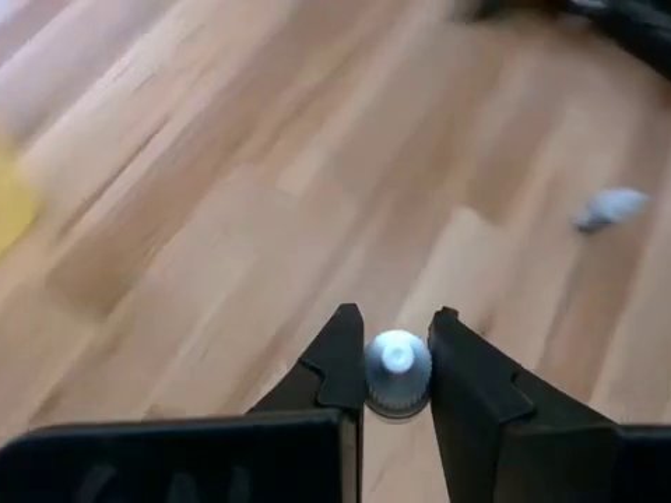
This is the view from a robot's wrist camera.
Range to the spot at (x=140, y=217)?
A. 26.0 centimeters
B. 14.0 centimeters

A. 26.0 centimeters

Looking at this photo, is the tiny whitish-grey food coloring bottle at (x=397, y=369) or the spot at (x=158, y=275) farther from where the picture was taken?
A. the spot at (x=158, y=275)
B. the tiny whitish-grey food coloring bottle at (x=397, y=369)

A. the spot at (x=158, y=275)

